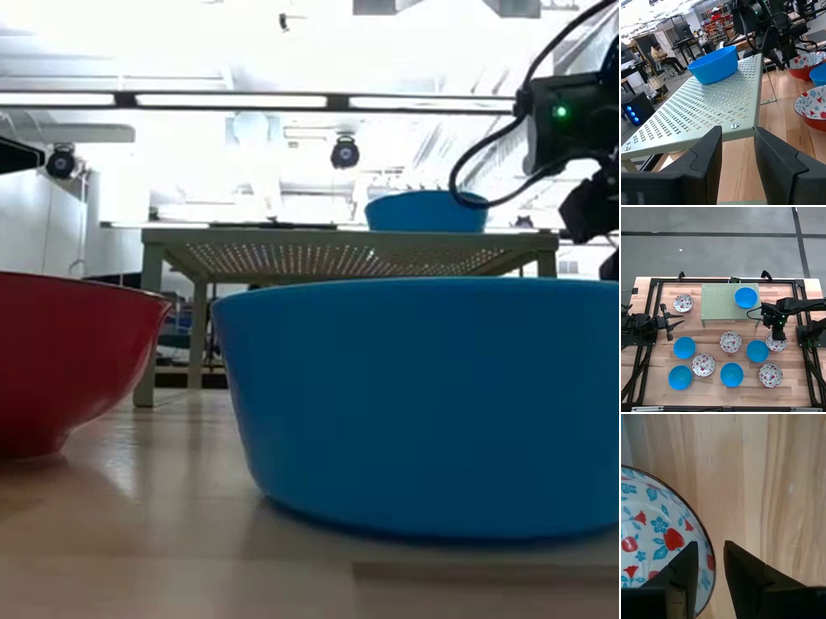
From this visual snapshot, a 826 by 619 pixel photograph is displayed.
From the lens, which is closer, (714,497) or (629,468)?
(629,468)

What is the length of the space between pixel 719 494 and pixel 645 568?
9.5 cm

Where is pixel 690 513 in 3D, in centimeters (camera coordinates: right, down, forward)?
(-1.8, -0.2, 9.9)

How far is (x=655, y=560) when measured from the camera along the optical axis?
0.533 feet

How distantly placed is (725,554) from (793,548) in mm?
89

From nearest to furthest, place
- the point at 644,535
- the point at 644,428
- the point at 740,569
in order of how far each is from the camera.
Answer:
the point at 740,569 → the point at 644,428 → the point at 644,535

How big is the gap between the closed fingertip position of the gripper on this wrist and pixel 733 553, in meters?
0.03

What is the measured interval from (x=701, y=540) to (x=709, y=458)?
70mm

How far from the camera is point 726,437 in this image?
14.0 cm

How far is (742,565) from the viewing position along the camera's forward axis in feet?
0.25

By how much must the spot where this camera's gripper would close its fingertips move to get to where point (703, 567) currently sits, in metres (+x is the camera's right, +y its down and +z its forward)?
(-0.006, 0.012, 0.004)

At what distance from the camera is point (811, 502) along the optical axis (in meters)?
0.15

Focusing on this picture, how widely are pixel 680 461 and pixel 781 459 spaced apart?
77 millimetres

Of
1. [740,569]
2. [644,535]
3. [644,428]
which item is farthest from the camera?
[644,535]

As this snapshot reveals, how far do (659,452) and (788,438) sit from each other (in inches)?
3.80

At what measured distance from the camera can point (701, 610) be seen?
0.12 m

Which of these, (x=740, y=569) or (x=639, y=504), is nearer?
(x=740, y=569)

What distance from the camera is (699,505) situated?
6.15 inches

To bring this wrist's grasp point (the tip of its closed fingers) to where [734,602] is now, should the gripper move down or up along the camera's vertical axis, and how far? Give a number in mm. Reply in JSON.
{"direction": "down", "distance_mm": 21}

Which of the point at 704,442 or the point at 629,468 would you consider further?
the point at 704,442

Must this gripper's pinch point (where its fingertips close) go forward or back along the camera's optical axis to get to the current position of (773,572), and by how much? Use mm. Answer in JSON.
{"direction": "back", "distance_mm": 39}

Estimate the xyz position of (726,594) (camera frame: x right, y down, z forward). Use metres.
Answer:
(0.002, 0.076, 0.183)

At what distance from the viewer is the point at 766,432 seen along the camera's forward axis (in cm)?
13.8

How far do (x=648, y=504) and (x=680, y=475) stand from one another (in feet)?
0.12

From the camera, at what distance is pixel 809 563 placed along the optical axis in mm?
170

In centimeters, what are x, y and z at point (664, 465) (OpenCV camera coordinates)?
(-4.8, -4.2, 14.6)

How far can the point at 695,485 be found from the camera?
15.1 centimetres
